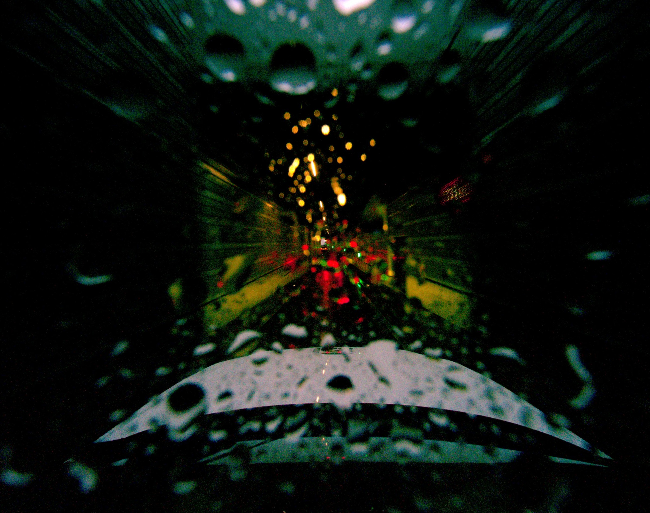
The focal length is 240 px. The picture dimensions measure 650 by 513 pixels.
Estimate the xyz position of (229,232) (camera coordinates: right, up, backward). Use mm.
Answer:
(-2326, 513, -5678)

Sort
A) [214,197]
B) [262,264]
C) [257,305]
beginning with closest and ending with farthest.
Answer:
[214,197] < [257,305] < [262,264]

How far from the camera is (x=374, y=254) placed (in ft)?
46.4

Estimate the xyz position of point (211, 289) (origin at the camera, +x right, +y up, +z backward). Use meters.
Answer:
(-2.31, -0.66, -4.74)

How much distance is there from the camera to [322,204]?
16.7 meters

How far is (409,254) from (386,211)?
3621 millimetres

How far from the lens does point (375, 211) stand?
1341 centimetres

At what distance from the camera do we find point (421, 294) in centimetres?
686

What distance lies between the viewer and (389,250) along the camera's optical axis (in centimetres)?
1076

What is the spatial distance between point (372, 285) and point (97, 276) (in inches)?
392

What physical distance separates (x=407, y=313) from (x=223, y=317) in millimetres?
4469

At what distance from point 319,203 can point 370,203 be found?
3.54m

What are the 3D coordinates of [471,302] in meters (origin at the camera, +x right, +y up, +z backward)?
(2.57, -0.86, -4.43)

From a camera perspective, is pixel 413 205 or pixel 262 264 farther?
pixel 262 264

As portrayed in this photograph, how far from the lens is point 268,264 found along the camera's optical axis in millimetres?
9110

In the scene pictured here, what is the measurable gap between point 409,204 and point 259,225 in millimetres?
4875

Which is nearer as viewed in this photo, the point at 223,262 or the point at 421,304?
the point at 223,262

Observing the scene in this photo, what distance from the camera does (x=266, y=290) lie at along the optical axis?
8.62m

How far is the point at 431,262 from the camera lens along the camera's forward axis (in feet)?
20.0

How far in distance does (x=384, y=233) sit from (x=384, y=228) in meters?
0.20

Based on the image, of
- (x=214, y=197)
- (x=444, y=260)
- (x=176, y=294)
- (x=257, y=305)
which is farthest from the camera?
(x=257, y=305)

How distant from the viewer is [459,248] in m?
4.75
